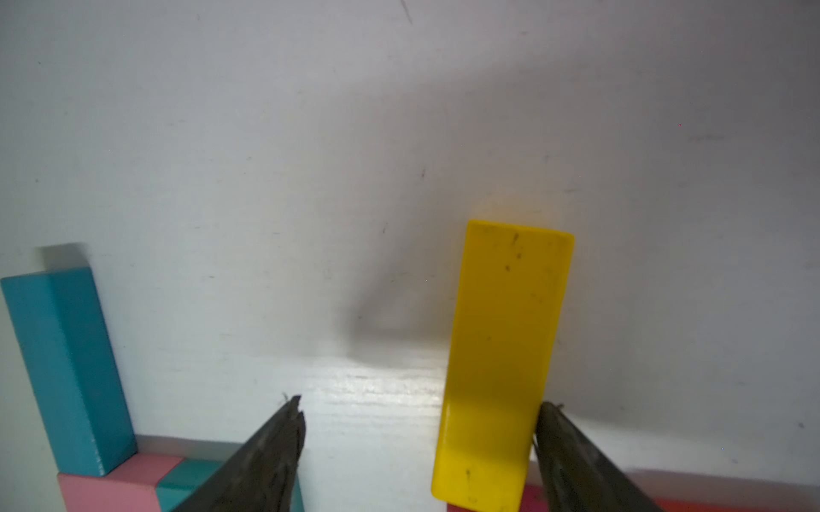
How should the TCP move, along its own three axes, to reach the yellow bar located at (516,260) in inches? Tell me briefly.
Answer:
Estimate: 1.0 in right, 1.9 in up and 0.5 in forward.
How far must the end effector move forward until its tips are level with the magenta block located at (121,491) in inches? Tell me briefly.
Answer:
0.3 in more.
What side-to-side motion aligns the claw with the magenta block located at (121,491) in inches? Tell me briefly.
Answer:
Something like 5.3 in left.
Wrist camera view: which way, up or down, to aim the gripper at the magenta block located at (121,491)? Tell me briefly.
Answer:
Should be down.
